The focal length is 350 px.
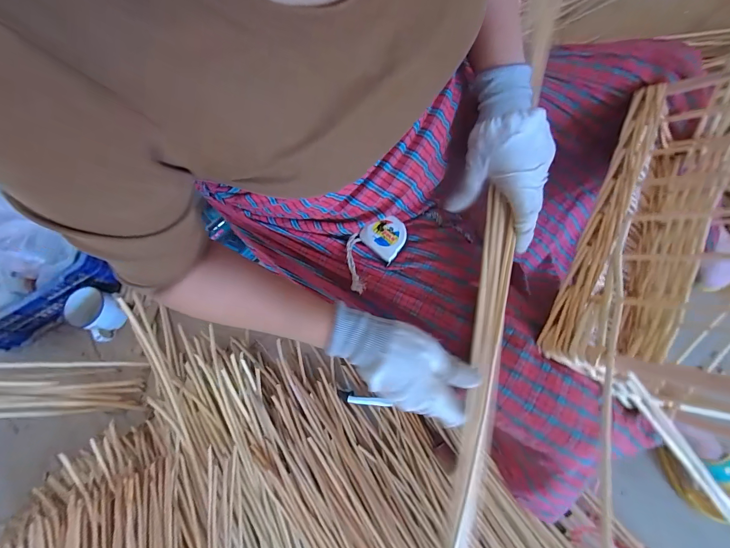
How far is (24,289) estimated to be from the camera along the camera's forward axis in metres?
0.789

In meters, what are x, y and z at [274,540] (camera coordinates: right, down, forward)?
(-0.161, 0.477, 0.625)

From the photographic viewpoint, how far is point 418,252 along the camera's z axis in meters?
0.440

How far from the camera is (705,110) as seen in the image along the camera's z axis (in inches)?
18.94

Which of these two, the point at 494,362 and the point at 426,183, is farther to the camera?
the point at 426,183

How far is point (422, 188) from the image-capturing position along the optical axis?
41.9cm

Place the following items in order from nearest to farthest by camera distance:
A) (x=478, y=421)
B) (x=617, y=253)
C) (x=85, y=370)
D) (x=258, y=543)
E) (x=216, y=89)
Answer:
(x=216, y=89)
(x=478, y=421)
(x=617, y=253)
(x=258, y=543)
(x=85, y=370)

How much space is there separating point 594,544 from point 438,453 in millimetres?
316

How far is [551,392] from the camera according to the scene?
1.231 feet

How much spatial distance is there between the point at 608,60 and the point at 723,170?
0.236 metres

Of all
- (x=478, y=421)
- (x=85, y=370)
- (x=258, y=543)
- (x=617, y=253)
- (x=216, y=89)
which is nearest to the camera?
(x=216, y=89)

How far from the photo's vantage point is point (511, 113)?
1.212 feet

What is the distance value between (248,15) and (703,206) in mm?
642

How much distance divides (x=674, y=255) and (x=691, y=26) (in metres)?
0.996

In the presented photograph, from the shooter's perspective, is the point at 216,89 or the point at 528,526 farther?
the point at 528,526

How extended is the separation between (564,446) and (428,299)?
21.0 centimetres

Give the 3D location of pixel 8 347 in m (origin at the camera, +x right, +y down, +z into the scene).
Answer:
(-0.844, 0.174, 0.825)

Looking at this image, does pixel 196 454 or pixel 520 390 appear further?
pixel 196 454

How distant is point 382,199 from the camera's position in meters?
0.398

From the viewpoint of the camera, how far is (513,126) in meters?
0.371

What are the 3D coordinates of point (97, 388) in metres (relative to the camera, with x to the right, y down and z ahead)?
(-0.570, 0.244, 0.743)

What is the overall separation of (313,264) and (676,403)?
45.7 centimetres

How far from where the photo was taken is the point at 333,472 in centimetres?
66.2
